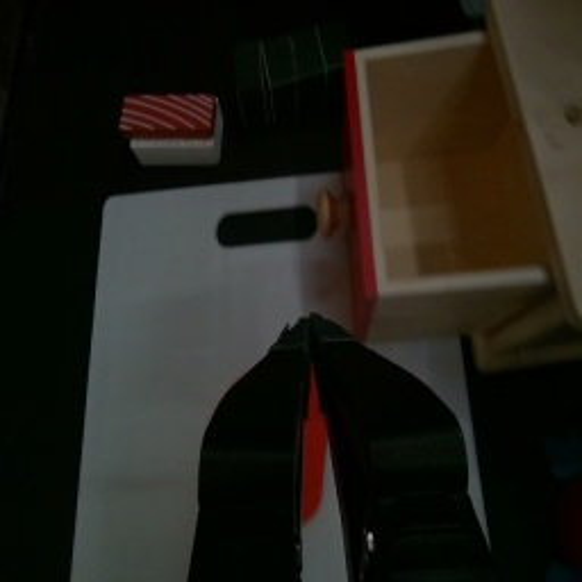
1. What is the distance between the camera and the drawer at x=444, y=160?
28.6 cm
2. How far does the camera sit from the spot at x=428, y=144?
27.4 cm
